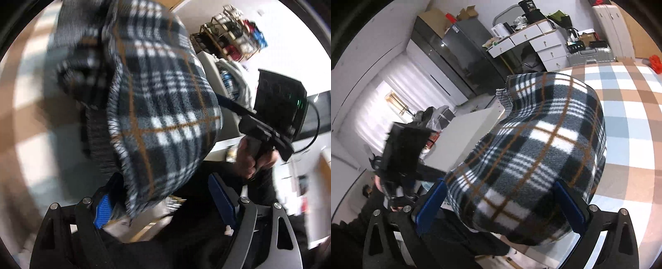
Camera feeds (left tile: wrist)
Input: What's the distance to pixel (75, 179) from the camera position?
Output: approximately 13.3 cm
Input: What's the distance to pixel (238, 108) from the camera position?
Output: approximately 17.4 cm
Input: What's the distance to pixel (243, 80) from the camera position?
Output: approximately 43.9 cm
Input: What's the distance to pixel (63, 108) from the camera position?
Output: approximately 13.5 cm
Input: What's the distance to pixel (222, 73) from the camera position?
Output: approximately 46.9 cm
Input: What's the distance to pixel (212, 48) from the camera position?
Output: approximately 111.0 cm
